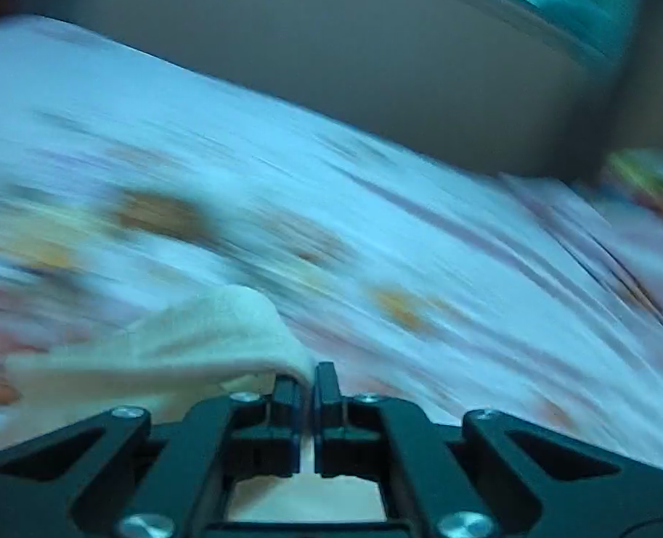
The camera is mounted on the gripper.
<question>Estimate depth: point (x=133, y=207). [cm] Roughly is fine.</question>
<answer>53 cm</answer>
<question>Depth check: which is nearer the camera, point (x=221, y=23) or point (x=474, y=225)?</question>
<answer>point (x=474, y=225)</answer>
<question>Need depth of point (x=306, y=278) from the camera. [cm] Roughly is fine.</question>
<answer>55 cm</answer>
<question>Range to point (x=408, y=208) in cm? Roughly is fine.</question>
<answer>81 cm</answer>
